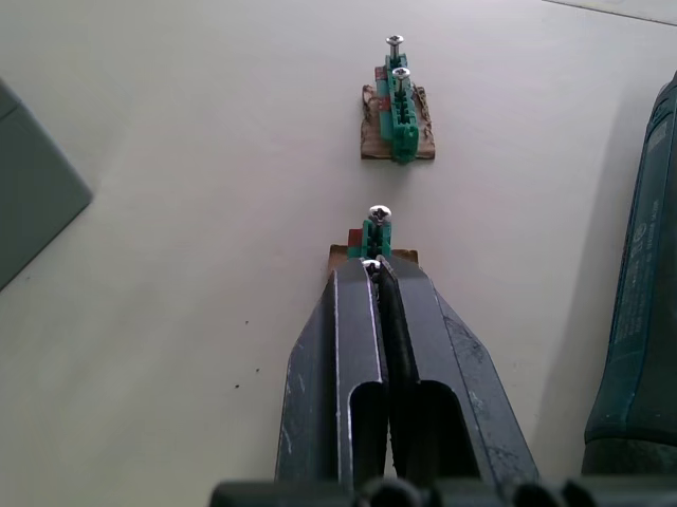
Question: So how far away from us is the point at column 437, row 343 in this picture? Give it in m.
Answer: 0.066 m

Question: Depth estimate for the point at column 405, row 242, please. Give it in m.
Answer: 0.129 m

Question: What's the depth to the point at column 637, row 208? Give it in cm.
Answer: 12.4 cm

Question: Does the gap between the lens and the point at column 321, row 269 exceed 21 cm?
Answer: no

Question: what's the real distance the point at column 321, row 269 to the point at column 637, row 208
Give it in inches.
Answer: 3.8 in

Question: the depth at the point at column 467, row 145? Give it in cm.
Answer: 14.8 cm

